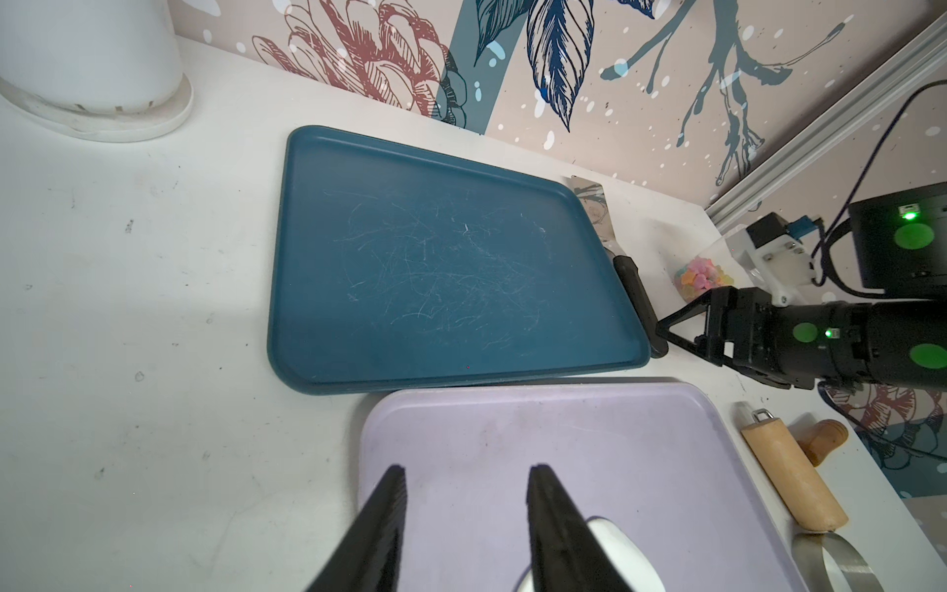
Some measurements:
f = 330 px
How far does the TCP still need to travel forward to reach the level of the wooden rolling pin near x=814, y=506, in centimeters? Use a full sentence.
The approach-axis offset between the TCP and the wooden rolling pin near x=814, y=506 is 13.8 centimeters.

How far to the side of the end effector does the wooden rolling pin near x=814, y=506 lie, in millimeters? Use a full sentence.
The lateral shift required before the jaws line up with the wooden rolling pin near x=814, y=506 is 341 millimeters right.

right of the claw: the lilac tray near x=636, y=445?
Yep

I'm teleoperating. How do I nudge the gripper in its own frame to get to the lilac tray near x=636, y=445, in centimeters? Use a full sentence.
In the end effector's own frame, reaching the lilac tray near x=636, y=445 takes a move of 15.8 centimeters right, 17.3 centimeters down and 15.3 centimeters forward.

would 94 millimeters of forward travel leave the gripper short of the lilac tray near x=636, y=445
Yep

